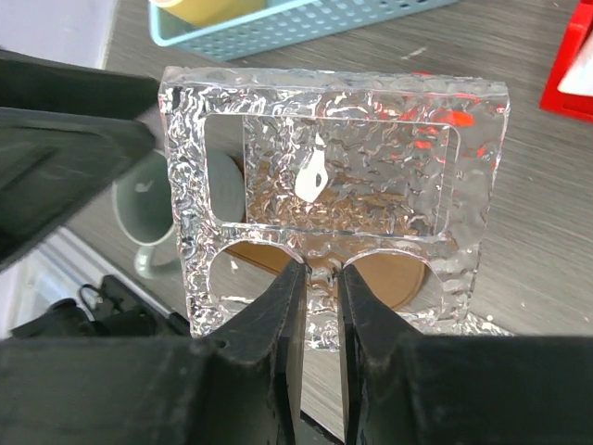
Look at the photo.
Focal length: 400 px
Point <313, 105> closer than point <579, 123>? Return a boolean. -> True
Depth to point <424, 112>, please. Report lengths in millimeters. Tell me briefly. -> About 110 mm from the camera.
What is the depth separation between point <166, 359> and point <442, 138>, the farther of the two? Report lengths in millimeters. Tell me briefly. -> About 78 mm further away.
